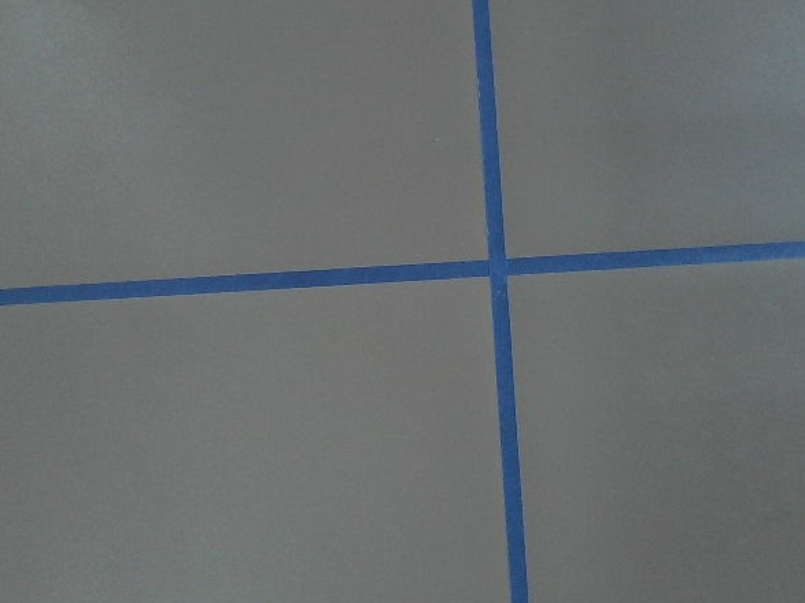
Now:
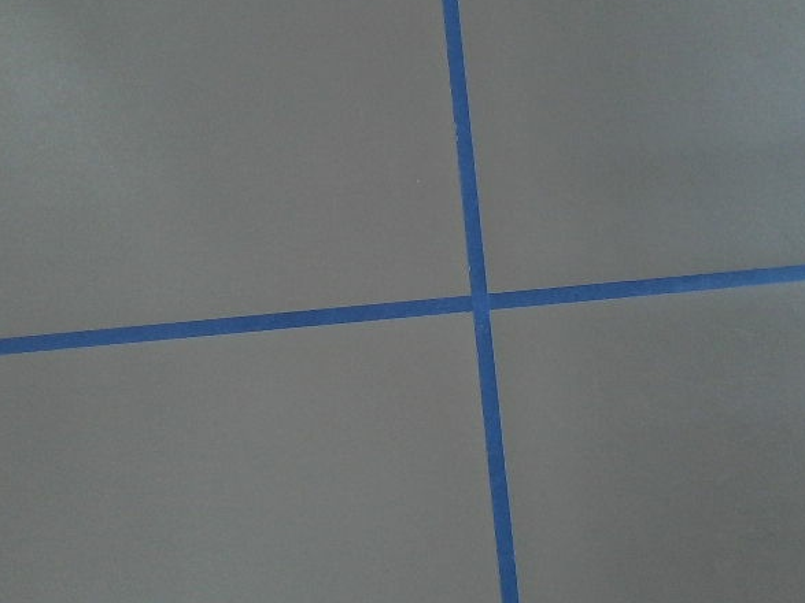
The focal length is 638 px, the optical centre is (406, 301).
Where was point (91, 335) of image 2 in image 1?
[94, 288]
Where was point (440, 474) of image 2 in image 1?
[451, 443]
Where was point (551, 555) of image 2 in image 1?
[562, 528]
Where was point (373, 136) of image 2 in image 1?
[392, 90]
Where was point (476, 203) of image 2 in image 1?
[497, 164]
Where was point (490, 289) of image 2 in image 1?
[508, 255]
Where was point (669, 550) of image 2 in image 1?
[683, 526]
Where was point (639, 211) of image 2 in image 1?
[667, 178]
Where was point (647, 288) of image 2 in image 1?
[672, 258]
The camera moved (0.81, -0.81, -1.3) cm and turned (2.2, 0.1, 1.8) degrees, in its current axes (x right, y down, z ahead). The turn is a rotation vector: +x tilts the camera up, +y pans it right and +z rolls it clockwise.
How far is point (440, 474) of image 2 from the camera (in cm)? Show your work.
Same point in image 1: (451, 443)
Lens distortion: small
With the camera's turn undone = (451, 443) rotated by (-2.2, -0.1, -1.8) degrees = (455, 467)
Parallax in x = 455 - 440 = 15 px
Pixels from centre = 455 - 406 = 49 px
Depth = (focal length × move right - pixels from centre × move ahead) / parallax = (638 × 0.81 - 49 × (-1.3)) / 15 = (516.78 - (-63.7)) / 15 = 580.48 / 15 = 38.7 cm
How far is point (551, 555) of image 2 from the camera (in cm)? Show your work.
Same point in image 1: (562, 528)
Lens distortion: small
With the camera's turn undone = (562, 528) rotated by (-2.2, -0.1, -1.8) degrees = (571, 551)
Parallax in x = 571 - 551 = 20 px
Pixels from centre = 571 - 406 = 165 px
Depth = (focal length × move right - pixels from centre × move ahead) / parallax = (638 × 0.81 - 165 × (-1.3)) / 20 = (516.78 - (-214.5)) / 20 = 731.28 / 20 = 36.6 cm
